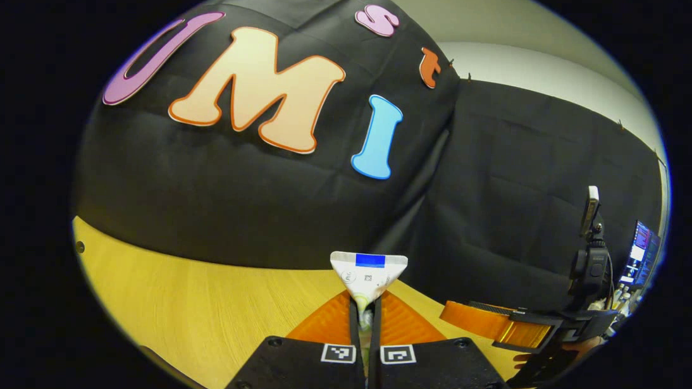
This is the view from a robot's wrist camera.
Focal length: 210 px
[request] Which sits closer to the camera, the point at x=318, y=136 or the point at x=497, y=122, in this frame? Answer in a sentence.
[reply] Comparing the point at x=318, y=136 with the point at x=497, y=122, the nearer to the camera is the point at x=318, y=136.
[request] Which sits closer to the camera, the point at x=496, y=83 or the point at x=372, y=147, in this frame? Answer in a sentence.
[reply] Comparing the point at x=496, y=83 with the point at x=372, y=147, the nearer to the camera is the point at x=372, y=147.
[request] Which sits closer to the camera, the point at x=446, y=253 or the point at x=266, y=70, in this frame? Answer in a sentence.
[reply] Comparing the point at x=446, y=253 with the point at x=266, y=70, the nearer to the camera is the point at x=266, y=70.
[request] How far from the camera would you say the point at x=396, y=100 is? Measure in centimetres. Answer in a sentence.
[reply] The z-distance from the camera to the point at x=396, y=100 is 61.1 centimetres.
[request] Kindly provide the distance between the point at x=266, y=70 and the point at x=372, y=147. Measure in centimetres. Answer in a sentence.
[reply] distance from the point at x=266, y=70 to the point at x=372, y=147 is roughly 38.1 centimetres
